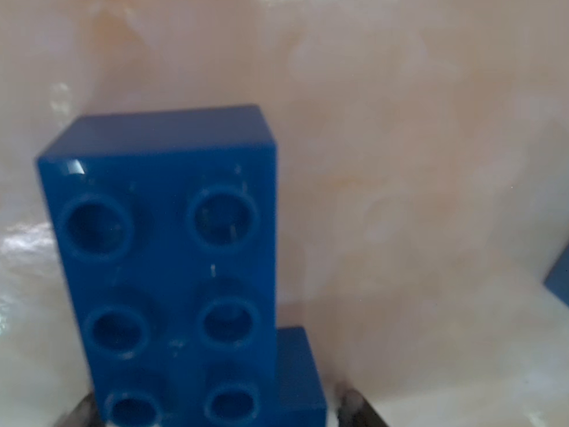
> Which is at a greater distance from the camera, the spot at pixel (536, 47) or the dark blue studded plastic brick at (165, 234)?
The spot at pixel (536, 47).
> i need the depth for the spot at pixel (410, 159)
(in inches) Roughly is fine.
It's 3 inches away.
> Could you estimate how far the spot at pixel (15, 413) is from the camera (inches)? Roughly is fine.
Approximately 3 inches.
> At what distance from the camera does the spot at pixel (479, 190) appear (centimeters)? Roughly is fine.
I'd say 9 centimeters.
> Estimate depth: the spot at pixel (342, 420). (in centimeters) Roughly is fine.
The camera is 10 centimeters from the spot at pixel (342, 420).
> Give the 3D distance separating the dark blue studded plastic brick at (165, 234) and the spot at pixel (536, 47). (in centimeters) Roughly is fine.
Looks like 7 centimeters.
